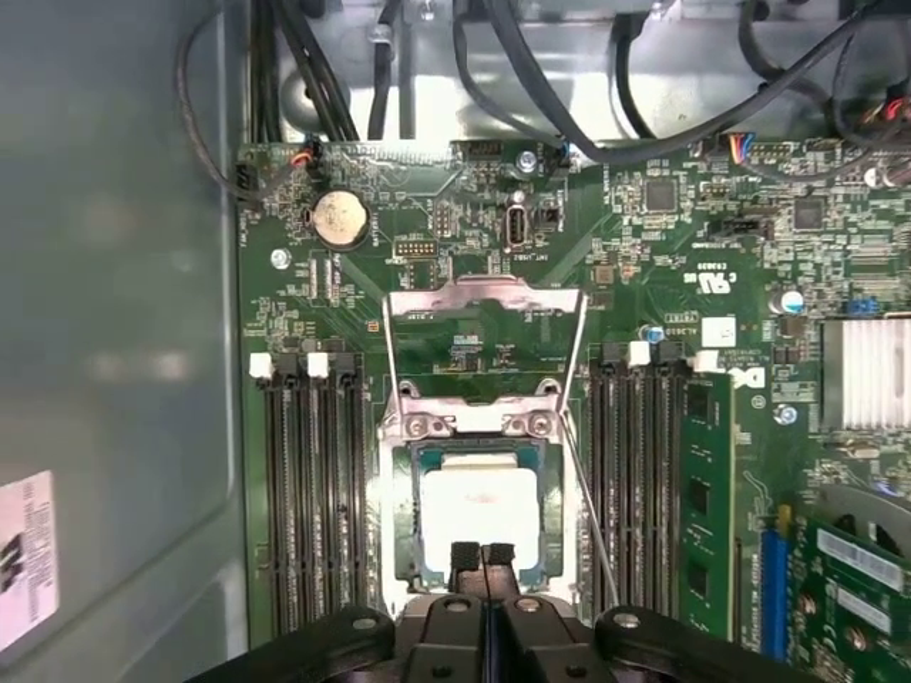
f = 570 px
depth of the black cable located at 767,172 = 21.5 cm
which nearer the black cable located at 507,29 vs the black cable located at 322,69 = the black cable located at 507,29
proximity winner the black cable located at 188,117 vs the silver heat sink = the black cable
